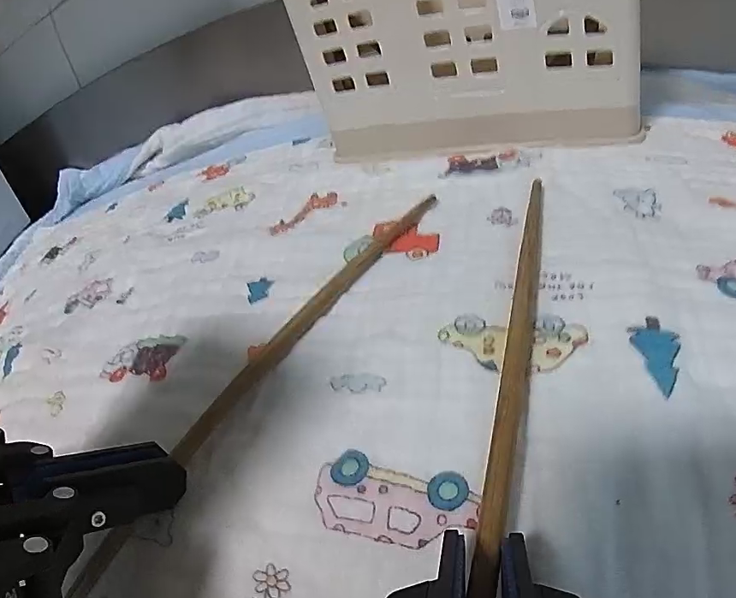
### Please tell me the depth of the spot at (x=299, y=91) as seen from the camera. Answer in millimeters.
About 428 millimeters.

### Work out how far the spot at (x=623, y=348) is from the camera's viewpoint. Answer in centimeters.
About 15.7 centimeters.

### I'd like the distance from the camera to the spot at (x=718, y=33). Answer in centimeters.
About 29.9 centimeters.

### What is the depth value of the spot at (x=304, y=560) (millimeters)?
About 137 millimeters.

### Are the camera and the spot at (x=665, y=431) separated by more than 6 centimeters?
Yes.

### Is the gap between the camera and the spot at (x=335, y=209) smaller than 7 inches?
No.

